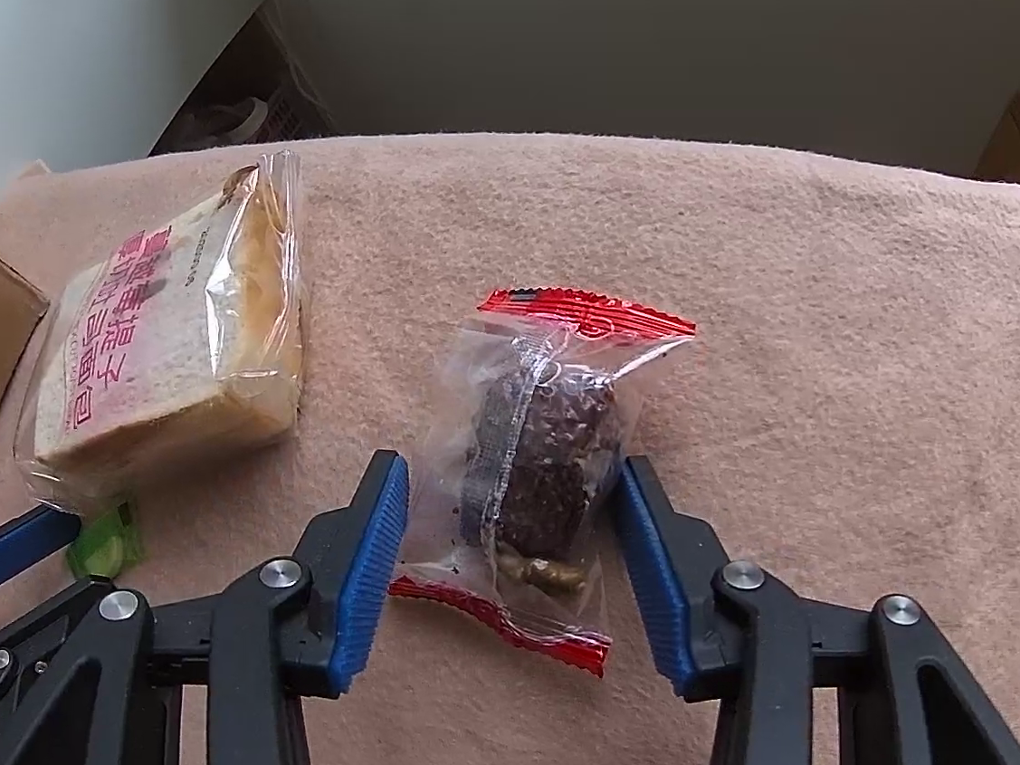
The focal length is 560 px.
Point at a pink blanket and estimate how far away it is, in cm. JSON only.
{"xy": [955, 394], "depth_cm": 10.9}
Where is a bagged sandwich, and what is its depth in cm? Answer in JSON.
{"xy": [166, 369], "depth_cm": 12.0}
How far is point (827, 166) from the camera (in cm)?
14.7
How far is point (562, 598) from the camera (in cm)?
10.8
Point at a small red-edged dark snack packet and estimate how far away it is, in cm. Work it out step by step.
Location: (543, 377)
Edge pixels: (427, 437), (610, 487)
Span in pixels = sqrt((610 - 427)^2 + (487 - 437)^2) = 190 px
Physical span: about 3.9 cm
Depth = focal length * physical span / span in pixels = 560 * 3.9 / 190 = 11.5 cm
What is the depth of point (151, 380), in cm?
12.0
